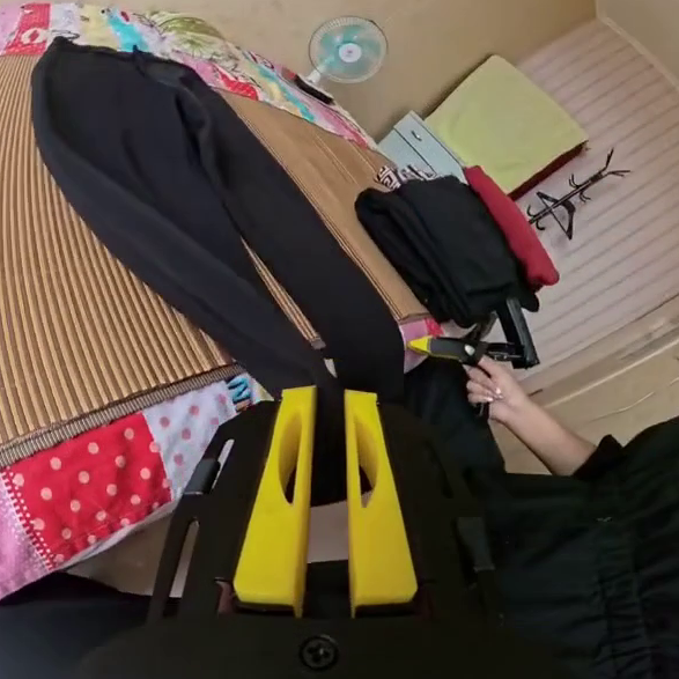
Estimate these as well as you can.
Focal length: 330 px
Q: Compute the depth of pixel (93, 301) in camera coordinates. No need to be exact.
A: 26 centimeters.
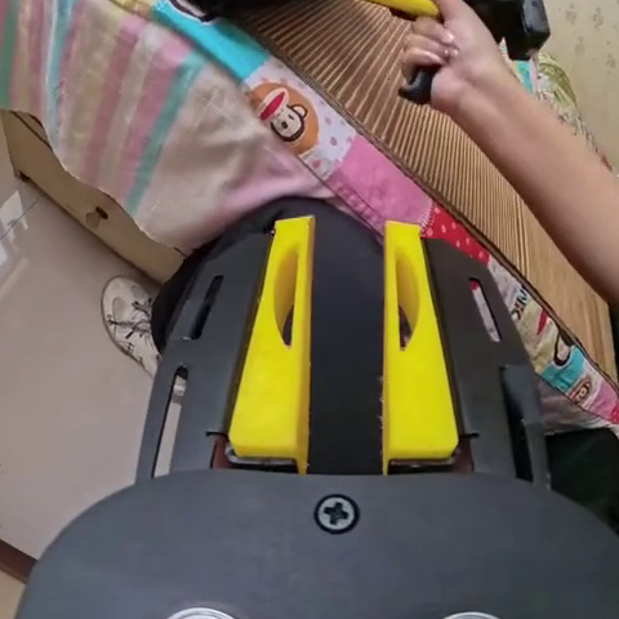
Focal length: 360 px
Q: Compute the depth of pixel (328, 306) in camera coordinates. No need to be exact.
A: 34 centimeters.
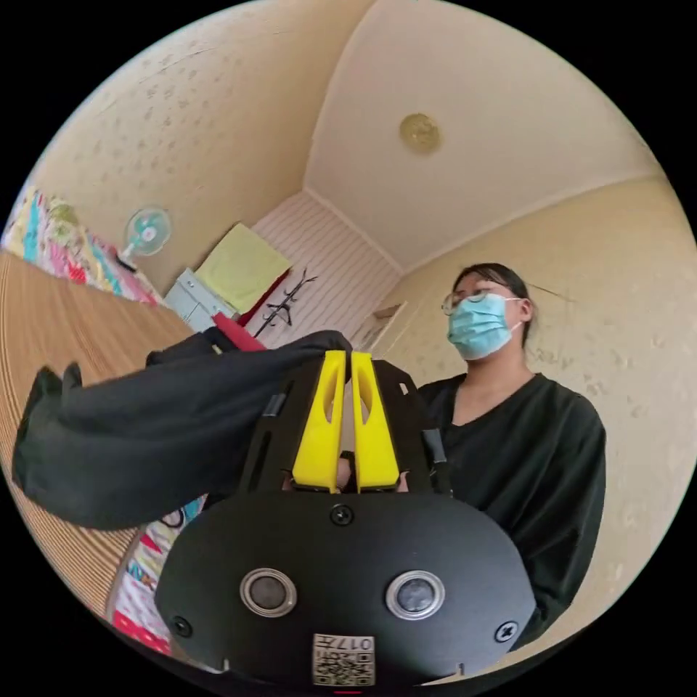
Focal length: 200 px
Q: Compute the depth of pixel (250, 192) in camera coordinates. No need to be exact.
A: 180 centimeters.
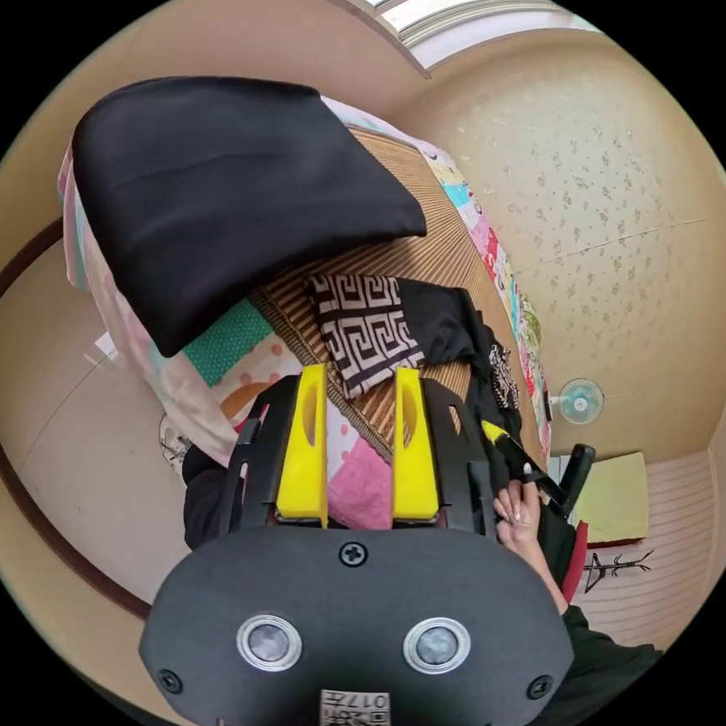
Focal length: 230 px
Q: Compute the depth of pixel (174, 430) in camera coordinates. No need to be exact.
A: 56 centimeters.
